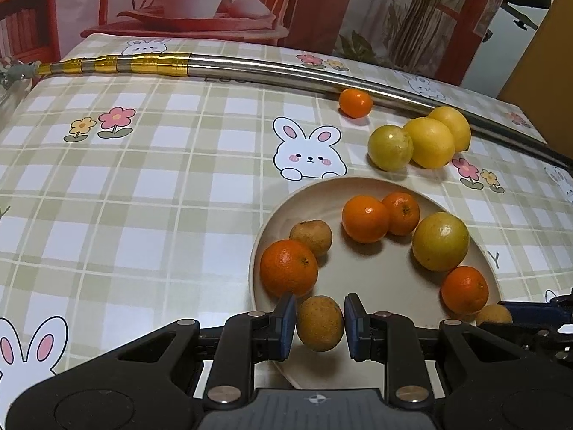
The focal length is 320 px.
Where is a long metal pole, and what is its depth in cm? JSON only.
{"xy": [281, 77], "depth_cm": 36.4}
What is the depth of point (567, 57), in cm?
48.2
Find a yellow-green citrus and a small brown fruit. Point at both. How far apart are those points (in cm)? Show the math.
Yellow-green citrus: pixel (441, 241), depth: about 22.8 cm
Small brown fruit: pixel (310, 237), depth: about 21.5 cm
Gap in the image plane: about 9.7 cm
Depth gap = 22.8 - 21.5 = 1.3 cm
Straight-line distance = sqrt(gap in the image plane^2 + depth gap^2) = sqrt(9.7^2 + 1.3^2) = 9.8 cm
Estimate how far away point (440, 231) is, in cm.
22.9
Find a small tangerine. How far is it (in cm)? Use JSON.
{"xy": [355, 103], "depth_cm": 35.5}
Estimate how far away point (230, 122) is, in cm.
31.2
